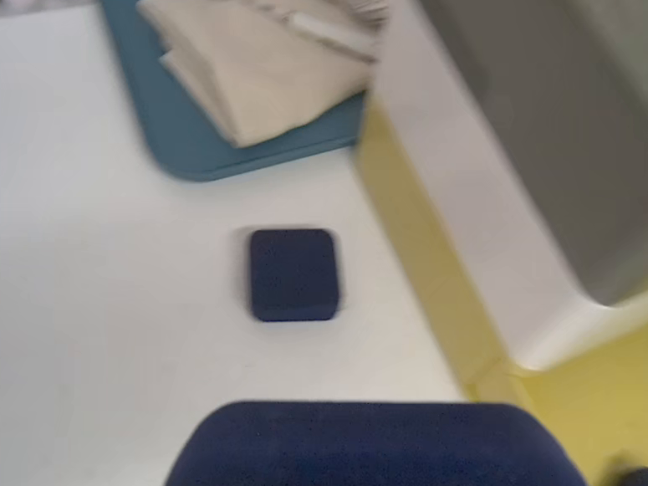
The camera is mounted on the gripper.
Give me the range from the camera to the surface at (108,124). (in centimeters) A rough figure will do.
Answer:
42 centimeters
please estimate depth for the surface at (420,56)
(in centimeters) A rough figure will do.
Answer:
30 centimeters
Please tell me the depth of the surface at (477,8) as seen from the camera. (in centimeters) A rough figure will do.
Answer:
25 centimeters
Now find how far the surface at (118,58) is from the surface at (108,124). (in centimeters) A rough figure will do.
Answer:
5 centimeters
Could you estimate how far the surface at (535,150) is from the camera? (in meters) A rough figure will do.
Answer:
0.24 meters
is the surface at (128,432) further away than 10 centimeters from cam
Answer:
Yes
